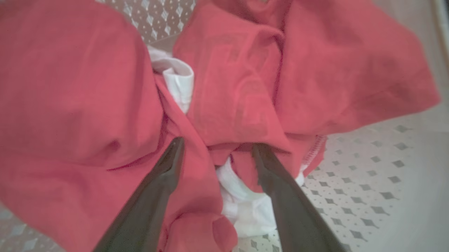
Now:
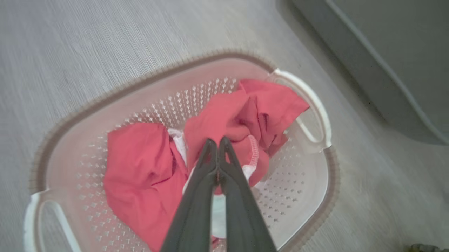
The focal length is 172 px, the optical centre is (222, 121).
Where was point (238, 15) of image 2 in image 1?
out of view
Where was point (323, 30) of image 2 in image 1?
out of view
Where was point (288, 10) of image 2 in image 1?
out of view
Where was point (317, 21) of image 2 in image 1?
out of view
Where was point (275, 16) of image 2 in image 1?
out of view
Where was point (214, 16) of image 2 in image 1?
out of view
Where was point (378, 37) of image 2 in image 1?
out of view
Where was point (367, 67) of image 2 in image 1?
out of view
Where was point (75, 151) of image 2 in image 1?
out of view
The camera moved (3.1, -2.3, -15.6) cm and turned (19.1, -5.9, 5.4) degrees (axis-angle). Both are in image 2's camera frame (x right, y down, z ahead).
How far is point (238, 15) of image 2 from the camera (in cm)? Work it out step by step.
In image 1: out of view, so can't triangulate
Estimated depth ≈ 50.0 cm
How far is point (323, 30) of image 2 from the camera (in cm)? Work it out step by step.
In image 1: out of view, so can't triangulate
Estimated depth ≈ 37.5 cm
